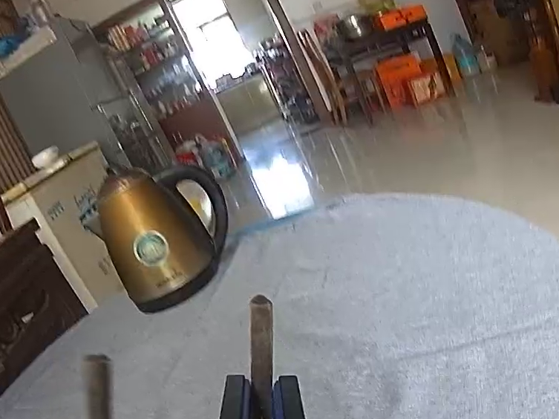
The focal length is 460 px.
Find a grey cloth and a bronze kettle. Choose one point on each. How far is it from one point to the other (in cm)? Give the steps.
Grey cloth: pixel (471, 359), depth ~ 35.1 cm
Bronze kettle: pixel (162, 249), depth ~ 68.5 cm
Gap across the image ~ 34.1 cm
Depth gap = 68.5 - 35.1 = 33.4 cm
Straight-line distance = sqrt(gap across the image**2 + depth gap**2) = sqrt(34.1**2 + 33.4**2) = 47.7 cm
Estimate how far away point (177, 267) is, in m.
0.698
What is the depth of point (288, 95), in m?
4.726
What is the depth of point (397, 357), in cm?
39.9
